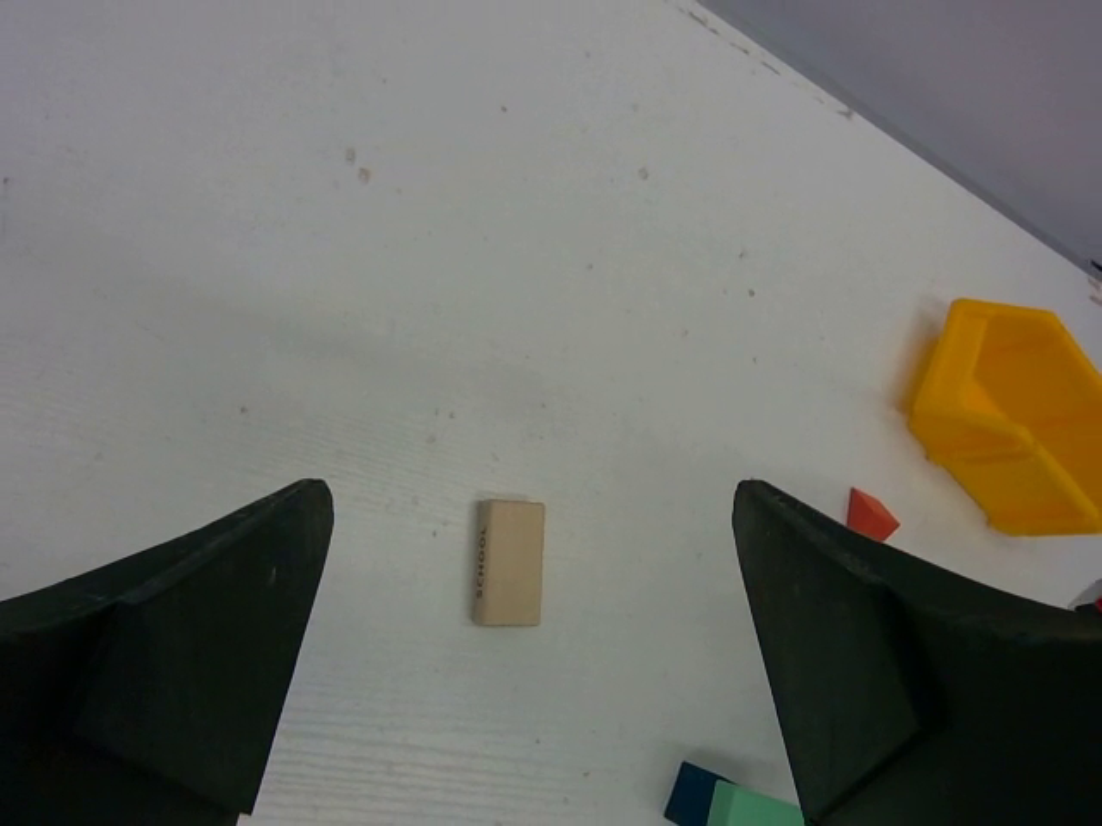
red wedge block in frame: Y
